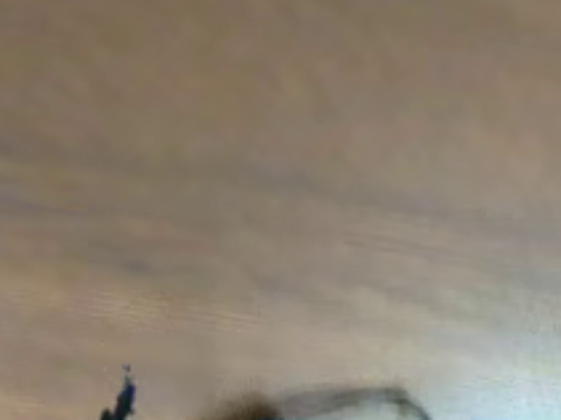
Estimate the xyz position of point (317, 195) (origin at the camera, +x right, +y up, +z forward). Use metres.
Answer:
(0.016, 0.006, 0.358)

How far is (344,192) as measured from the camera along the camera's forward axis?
0.36 m

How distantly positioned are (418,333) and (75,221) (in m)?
0.15

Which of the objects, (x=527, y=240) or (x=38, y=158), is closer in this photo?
(x=38, y=158)

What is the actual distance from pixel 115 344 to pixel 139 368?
0.54 inches

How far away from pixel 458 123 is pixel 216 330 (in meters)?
0.13

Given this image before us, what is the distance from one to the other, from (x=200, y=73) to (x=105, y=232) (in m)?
0.07

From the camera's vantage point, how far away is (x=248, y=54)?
0.34 meters

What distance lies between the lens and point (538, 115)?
0.37 meters

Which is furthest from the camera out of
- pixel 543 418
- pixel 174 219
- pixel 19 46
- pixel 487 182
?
pixel 543 418

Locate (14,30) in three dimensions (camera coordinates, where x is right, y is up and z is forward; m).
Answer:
(-0.093, 0.065, 0.327)

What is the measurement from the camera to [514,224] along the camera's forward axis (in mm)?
379

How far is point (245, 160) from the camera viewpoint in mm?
351

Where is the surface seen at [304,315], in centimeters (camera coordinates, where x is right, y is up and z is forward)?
(1.1, -4.4, 36.6)

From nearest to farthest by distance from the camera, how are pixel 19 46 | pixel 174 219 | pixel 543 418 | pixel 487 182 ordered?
pixel 19 46 < pixel 174 219 < pixel 487 182 < pixel 543 418

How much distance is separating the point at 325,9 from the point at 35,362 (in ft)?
0.58

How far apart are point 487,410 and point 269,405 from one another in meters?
0.10

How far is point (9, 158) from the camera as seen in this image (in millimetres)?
334

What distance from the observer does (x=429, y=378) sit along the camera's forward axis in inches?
15.07

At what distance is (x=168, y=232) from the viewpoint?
35.0 cm

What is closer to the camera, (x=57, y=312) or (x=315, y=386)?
(x=57, y=312)

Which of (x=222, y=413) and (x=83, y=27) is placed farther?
(x=222, y=413)

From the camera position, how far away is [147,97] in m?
0.34
